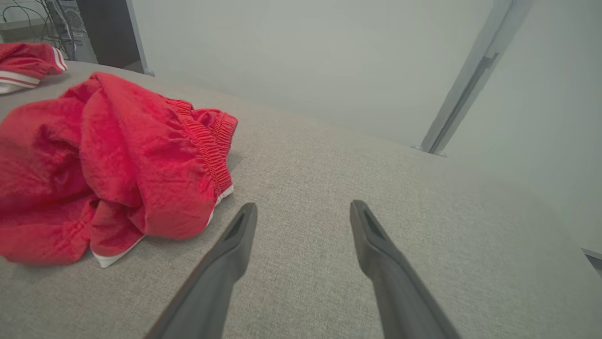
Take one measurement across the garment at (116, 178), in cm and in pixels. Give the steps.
Actual size ≈ 13.7 cm
Endpoints: (112, 263), (121, 78)
Size in pixels = √((121 - 112)² + (263 - 78)²) = 185 px
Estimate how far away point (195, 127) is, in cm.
19.4
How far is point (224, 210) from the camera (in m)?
0.221
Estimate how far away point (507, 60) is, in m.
0.502
